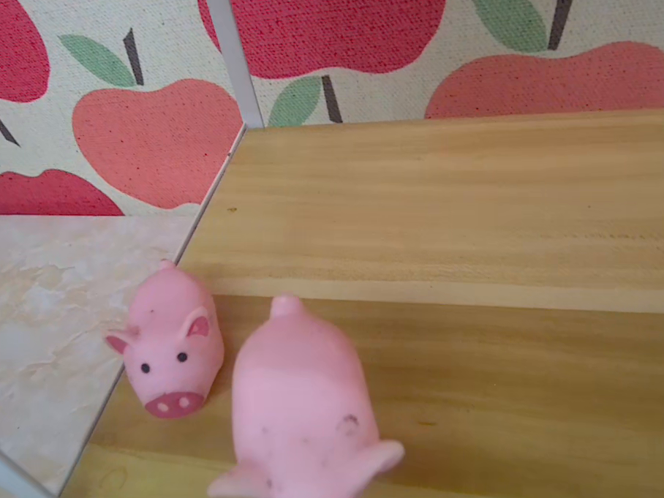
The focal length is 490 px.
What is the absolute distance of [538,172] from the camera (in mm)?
217

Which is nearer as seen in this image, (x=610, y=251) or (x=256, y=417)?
(x=256, y=417)

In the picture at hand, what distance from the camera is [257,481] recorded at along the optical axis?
0.283ft

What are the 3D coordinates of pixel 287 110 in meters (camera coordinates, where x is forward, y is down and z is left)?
(0.430, -0.114, 0.039)

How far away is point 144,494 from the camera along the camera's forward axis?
14.3cm

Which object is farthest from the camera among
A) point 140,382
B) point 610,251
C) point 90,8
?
point 90,8

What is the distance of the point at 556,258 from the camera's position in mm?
182

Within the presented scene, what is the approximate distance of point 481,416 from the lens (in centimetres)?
14.5

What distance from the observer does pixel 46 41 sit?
0.420 metres

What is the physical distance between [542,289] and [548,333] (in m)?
0.018

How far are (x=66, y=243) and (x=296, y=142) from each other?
0.354 m

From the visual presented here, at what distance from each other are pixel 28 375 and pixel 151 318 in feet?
1.012

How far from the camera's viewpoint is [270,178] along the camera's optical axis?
0.800ft

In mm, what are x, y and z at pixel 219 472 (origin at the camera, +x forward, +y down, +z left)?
(145, 62, 33)

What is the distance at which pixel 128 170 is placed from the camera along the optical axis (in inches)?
19.53

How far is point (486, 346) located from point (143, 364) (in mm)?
108

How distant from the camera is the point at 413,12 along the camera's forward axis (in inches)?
14.36

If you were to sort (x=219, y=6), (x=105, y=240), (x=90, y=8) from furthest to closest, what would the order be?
(x=105, y=240)
(x=90, y=8)
(x=219, y=6)

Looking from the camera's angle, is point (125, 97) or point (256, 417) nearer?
point (256, 417)

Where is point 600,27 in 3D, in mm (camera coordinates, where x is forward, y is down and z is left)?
(353, -147, -190)

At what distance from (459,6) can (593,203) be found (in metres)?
0.218

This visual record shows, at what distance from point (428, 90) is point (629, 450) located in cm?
31.7

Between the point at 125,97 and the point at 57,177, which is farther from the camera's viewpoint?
the point at 57,177
